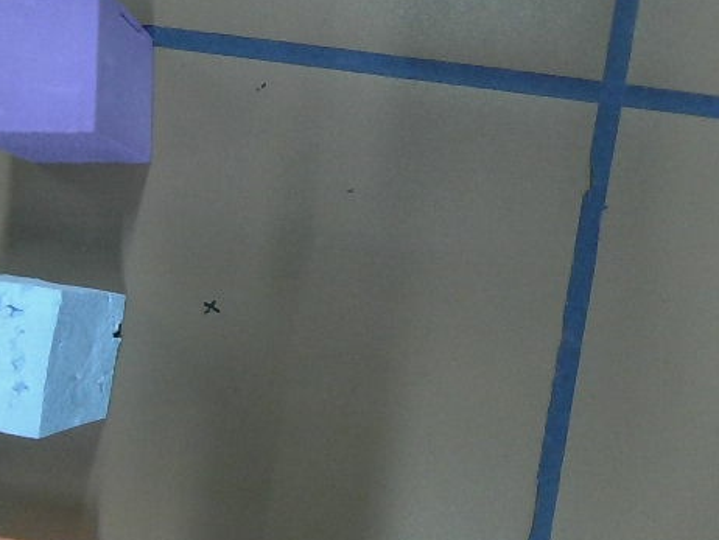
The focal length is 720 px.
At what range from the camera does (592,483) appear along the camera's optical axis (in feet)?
1.044

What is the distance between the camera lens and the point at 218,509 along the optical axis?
0.330m

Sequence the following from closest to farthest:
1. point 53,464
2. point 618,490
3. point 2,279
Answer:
point 2,279 → point 618,490 → point 53,464

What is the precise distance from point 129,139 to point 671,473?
0.280 metres

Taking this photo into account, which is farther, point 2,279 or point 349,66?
point 349,66

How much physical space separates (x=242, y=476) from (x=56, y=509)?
3.60 inches

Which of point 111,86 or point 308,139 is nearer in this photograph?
point 111,86

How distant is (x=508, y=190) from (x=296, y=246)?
100mm

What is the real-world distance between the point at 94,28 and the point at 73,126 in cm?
3.9

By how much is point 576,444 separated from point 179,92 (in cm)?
24.4

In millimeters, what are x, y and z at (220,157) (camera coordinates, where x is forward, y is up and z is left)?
(339, 52, 65)

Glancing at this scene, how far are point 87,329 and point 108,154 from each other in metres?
0.079

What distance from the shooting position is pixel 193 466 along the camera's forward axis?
33.2 cm

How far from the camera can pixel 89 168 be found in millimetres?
344

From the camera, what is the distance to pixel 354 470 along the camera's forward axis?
0.326 metres

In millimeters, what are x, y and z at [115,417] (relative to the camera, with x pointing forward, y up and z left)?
(337, -70, 115)

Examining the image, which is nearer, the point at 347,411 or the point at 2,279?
the point at 2,279

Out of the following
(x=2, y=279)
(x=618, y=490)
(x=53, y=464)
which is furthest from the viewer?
(x=53, y=464)

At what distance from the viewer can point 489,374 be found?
0.324 meters

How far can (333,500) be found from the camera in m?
0.326

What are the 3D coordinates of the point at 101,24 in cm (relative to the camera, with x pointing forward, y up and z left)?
(28.7, 9.7, 10.2)

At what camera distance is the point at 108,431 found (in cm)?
33.7

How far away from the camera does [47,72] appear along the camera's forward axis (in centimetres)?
28.5
